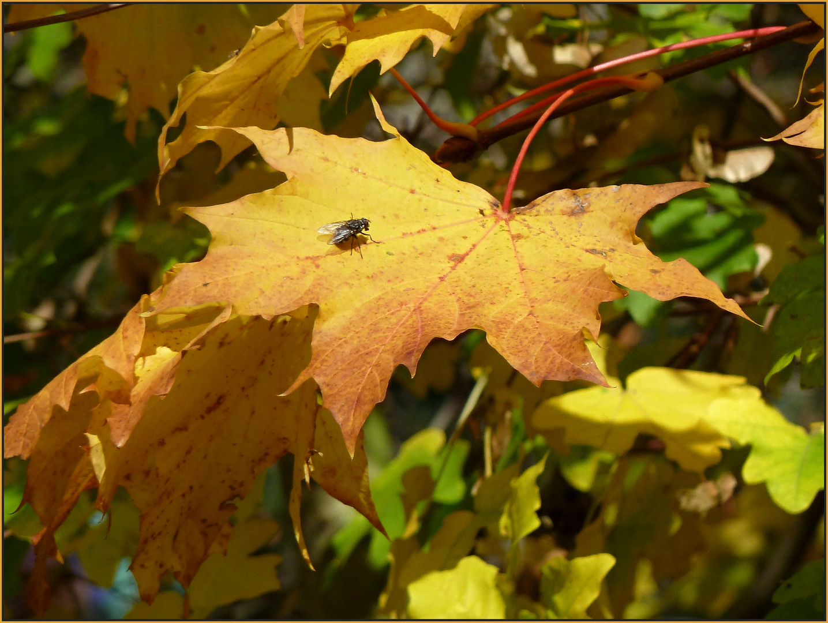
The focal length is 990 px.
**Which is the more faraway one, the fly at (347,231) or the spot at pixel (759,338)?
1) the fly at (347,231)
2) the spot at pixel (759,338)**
2) the spot at pixel (759,338)

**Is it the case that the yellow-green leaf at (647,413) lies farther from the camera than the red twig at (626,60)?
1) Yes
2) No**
1) Yes

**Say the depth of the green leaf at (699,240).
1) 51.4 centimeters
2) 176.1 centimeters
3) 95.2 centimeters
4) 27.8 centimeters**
4) 27.8 centimeters

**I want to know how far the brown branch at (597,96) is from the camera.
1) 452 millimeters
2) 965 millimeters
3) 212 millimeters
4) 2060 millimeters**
3) 212 millimeters

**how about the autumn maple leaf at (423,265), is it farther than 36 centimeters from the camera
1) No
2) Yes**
1) No

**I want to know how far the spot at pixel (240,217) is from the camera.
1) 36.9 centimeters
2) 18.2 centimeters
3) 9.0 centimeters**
2) 18.2 centimeters

